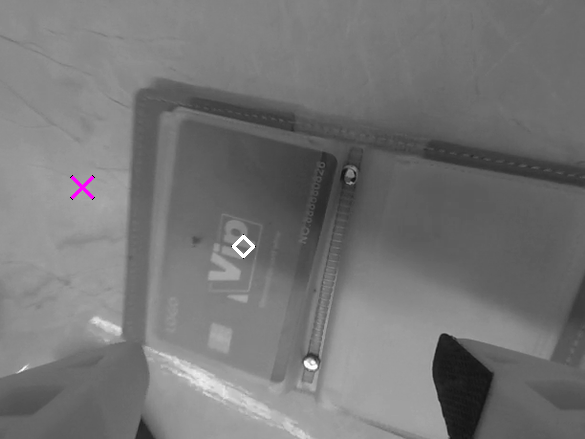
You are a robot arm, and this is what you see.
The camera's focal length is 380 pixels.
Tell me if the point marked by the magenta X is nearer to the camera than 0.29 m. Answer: Yes
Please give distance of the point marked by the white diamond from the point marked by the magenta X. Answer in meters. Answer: 0.080 m
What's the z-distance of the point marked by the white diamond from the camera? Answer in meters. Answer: 0.128 m
